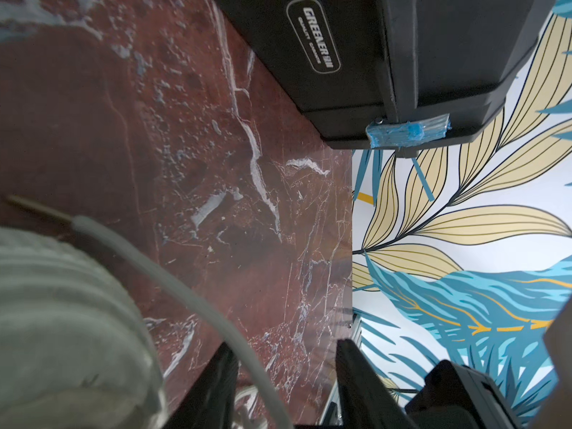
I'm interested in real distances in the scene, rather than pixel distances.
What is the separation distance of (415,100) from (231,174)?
154 mm

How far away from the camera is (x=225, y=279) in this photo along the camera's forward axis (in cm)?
17.7

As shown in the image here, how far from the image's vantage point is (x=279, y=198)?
0.237 meters

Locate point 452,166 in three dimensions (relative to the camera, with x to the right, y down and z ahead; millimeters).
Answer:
(302, -82, 437)

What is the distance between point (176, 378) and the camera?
145mm

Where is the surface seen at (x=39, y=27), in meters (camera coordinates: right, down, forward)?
(-0.088, -0.063, 0.086)

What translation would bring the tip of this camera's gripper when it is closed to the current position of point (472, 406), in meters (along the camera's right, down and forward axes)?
(0.078, 0.026, 0.006)

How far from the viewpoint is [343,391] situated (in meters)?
0.087

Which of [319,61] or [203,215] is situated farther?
[319,61]

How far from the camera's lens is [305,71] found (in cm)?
19.3

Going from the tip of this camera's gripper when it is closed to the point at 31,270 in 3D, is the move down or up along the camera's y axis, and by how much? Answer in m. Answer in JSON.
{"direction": "up", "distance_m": 0.038}

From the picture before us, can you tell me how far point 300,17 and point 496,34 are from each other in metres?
0.114

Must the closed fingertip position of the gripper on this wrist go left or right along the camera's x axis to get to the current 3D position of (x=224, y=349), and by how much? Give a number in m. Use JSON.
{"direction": "left", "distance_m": 0.022}

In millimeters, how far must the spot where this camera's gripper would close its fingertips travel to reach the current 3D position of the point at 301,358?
243

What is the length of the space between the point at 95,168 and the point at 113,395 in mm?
82

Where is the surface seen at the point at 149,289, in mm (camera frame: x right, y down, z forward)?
(-72, 37, 127)

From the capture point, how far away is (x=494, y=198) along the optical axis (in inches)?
16.40

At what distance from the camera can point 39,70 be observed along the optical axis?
0.284ft

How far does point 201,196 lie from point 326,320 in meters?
0.310

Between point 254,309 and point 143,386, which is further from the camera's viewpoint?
point 254,309

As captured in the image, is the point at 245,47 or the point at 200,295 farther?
the point at 245,47

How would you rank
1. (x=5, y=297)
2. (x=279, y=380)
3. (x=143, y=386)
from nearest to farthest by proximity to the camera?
1. (x=5, y=297)
2. (x=143, y=386)
3. (x=279, y=380)

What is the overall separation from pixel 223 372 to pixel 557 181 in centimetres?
54.1

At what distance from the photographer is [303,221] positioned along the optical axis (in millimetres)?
290

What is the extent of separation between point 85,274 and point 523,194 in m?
0.558

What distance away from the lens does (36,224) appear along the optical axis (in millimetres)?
88

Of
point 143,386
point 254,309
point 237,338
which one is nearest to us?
point 143,386
